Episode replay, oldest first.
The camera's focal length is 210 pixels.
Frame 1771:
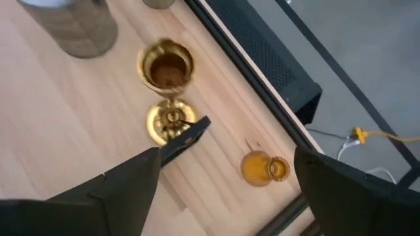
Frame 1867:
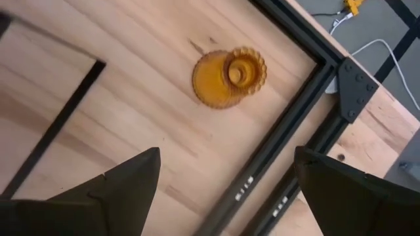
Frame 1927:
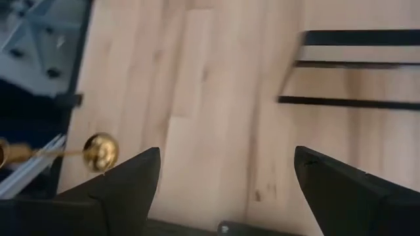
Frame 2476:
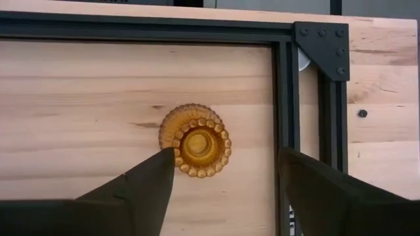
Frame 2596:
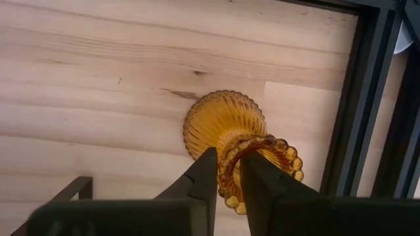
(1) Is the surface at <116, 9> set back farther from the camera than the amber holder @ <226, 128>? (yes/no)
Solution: yes
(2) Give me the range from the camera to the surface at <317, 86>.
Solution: ~18.3 cm
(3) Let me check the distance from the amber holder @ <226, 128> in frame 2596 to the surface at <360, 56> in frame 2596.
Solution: ~13.5 cm
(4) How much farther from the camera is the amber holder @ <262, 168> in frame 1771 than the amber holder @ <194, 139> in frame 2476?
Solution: 21.5 cm
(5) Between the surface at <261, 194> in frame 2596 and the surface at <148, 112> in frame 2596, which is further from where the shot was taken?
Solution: the surface at <148, 112> in frame 2596
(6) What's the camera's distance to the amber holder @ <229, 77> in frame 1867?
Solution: ~17.4 cm
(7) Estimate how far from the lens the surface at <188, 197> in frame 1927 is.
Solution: ~34.4 cm
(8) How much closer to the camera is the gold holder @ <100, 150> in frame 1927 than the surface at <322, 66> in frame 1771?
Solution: 110.3 cm
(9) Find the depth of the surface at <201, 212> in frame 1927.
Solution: ~33.8 cm
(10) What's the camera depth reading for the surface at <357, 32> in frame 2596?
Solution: ~17.6 cm
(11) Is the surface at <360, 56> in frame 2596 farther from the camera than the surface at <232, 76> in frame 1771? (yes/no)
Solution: no
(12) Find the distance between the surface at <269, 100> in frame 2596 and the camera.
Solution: ~18.1 cm
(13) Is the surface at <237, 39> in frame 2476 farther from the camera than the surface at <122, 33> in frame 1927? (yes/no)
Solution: no
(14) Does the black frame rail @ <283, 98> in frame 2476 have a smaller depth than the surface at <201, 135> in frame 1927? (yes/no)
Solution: yes
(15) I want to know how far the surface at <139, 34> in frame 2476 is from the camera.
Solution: ~20.6 cm
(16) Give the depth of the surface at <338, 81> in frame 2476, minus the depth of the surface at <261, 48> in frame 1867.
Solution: -4.0 cm
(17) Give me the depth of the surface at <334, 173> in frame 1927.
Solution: ~7.7 cm
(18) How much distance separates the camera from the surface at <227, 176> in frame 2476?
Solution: ~22.9 cm
